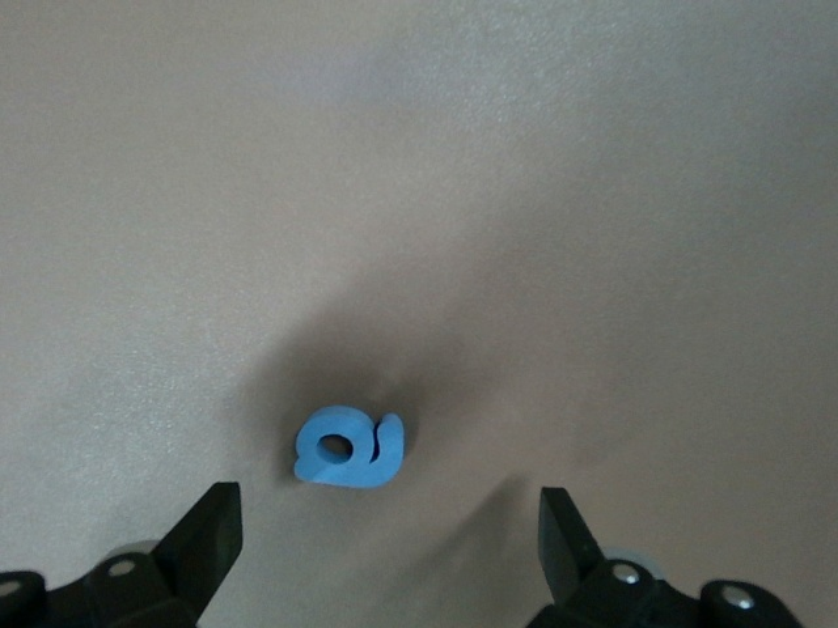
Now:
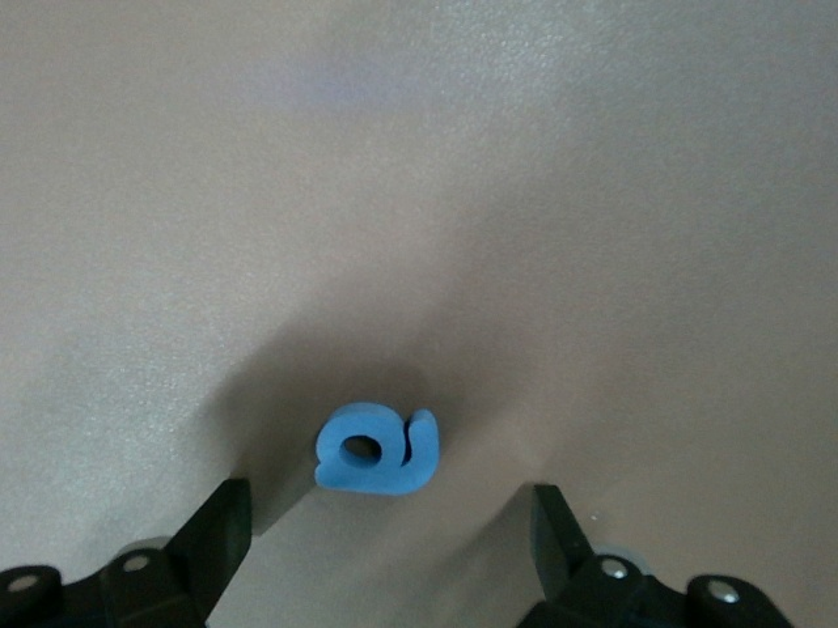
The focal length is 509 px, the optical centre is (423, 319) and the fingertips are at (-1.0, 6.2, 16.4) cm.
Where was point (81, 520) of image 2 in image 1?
[86, 504]
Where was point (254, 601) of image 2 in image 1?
[237, 582]
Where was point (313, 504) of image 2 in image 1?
[292, 494]
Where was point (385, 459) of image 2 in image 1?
[355, 456]
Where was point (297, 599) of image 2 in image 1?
[277, 582]
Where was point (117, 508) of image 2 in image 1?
[118, 494]
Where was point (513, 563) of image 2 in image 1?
[494, 554]
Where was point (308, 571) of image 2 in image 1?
[287, 556]
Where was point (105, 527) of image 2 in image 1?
[107, 512]
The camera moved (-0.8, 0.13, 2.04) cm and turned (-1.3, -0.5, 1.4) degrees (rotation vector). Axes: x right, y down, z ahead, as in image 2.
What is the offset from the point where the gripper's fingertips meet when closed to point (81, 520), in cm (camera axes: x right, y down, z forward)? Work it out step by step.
In image 1: (86, 504)
Lens distortion: small
Corrected for the turn = (86, 504) rotated by (1.3, 0.5, -1.4) degrees = (99, 498)
Shift in y = 498 − 520 = -22 px
Pixels from centre = 498 − 319 = 179 px
Depth = (focal length × move down − pixels from centre × move ahead) ÷ shift = (509 × 0.13 − 179 × 2.04) ÷ (-22) = (66.17 − 365.16) ÷ (-22) = -298.99 ÷ (-22) = 13.6 cm
Right of the camera = (x − centre x) × depth ÷ focal length = (81 − 423) × 13.6 ÷ 509 = -9.1 cm
Down from the camera = (y − centre y) × depth ÷ focal length = (520 − 319) × 13.6 ÷ 509 = 5.4 cm
From the fingertips = (right, down, depth) − fingertips = (-9.1, 5.4, 13.6) − (-1.0, 6.2, 16.4) = (-8.1, -0.8, -2.8) cm
Between the fingers? no
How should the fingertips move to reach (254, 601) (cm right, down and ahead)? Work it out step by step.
In image 1: (237, 582)
Lens distortion: small
Corrected for the turn = (237, 582) rotated by (1.3, 0.5, -1.4) degrees = (250, 571)
Shift in y = 571 − 601 = -30 px
Pixels from centre = 571 − 319 = 252 px
Depth = (focal length × move down − pixels from centre × move ahead) ÷ shift = (509 × 0.13 − 252 × 2.04) ÷ (-30) = (66.17 − 514.08) ÷ (-30) = -447.91 ÷ (-30) = 14.9 cm
Right of the camera = (x − centre x) × depth ÷ focal length = (254 − 423) × 14.9 ÷ 509 = -4.9 cm
Down from the camera = (y − centre y) × depth ÷ focal length = (601 − 319) × 14.9 ÷ 509 = 8.3 cm
From the fingertips = (right, down, depth) − fingertips = (-4.9, 8.3, 14.9) − (-1.0, 6.2, 16.4) = (-3.9, 2.1, -1.5) cm
Between the fingers? no
